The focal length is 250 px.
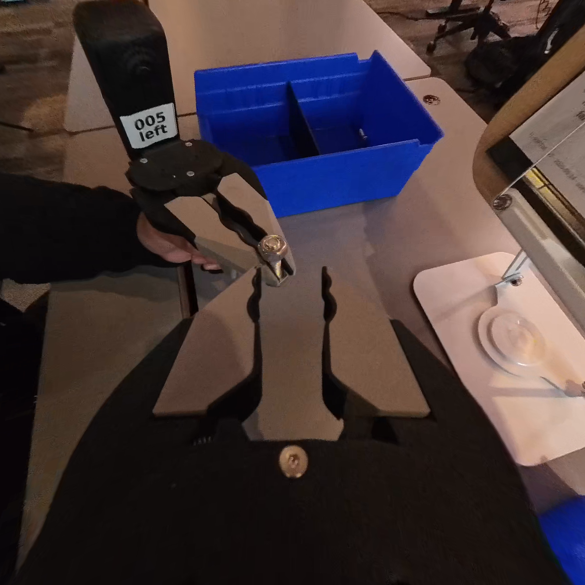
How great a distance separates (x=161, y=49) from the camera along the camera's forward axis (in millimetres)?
150

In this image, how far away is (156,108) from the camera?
0.18 metres

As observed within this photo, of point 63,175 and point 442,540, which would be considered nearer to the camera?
point 442,540

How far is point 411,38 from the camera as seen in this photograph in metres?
2.16

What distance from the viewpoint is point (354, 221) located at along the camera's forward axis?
0.37 m

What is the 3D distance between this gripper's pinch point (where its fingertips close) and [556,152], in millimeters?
203

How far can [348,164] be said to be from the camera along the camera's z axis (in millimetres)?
296

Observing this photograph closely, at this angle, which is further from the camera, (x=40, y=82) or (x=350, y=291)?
(x=40, y=82)

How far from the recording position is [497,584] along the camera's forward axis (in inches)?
1.43

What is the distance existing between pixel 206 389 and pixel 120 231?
0.955 feet

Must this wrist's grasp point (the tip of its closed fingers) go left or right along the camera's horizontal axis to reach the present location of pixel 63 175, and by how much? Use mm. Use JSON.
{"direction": "left", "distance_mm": 371}

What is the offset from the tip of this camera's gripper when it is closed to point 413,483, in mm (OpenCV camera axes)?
(23, 51, -106)

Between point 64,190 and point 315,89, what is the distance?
0.38 meters

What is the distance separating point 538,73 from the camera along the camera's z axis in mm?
181

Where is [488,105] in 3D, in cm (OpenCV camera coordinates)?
(142.4, -136.0, 178.6)

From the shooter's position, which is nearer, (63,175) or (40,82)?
(63,175)

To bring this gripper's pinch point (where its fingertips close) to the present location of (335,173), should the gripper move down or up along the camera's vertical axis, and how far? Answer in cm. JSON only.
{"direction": "up", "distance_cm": 13.4}

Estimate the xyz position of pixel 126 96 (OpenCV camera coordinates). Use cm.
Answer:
(-10.8, -12.8, 16.0)

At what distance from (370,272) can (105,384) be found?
1.127 ft

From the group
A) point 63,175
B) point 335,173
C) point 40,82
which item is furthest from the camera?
point 40,82

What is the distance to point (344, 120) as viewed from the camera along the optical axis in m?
0.45

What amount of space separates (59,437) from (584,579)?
0.43 m

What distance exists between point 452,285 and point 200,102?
452 millimetres

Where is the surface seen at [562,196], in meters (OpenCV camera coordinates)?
(0.187, -0.066, 0.169)

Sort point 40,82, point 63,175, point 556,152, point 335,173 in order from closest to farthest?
point 556,152 → point 335,173 → point 63,175 → point 40,82

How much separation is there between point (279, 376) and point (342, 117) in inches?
18.13

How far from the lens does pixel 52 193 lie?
270mm
